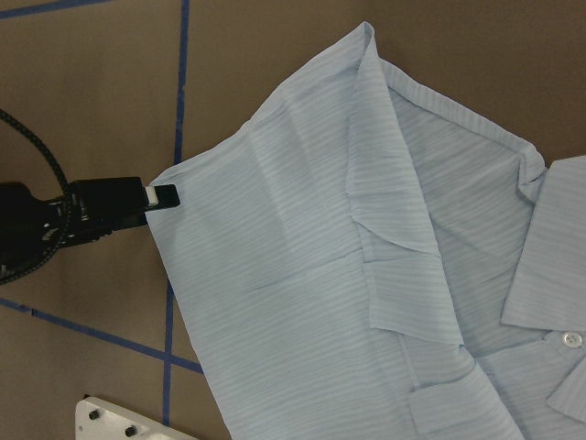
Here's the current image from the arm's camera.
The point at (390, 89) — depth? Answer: Roughly 34.1 centimeters
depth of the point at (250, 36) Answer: Roughly 39.4 centimeters
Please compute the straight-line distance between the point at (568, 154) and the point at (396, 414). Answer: Roughly 24.1 centimeters
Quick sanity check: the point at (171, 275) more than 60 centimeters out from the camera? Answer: No
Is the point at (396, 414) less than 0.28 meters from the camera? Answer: No
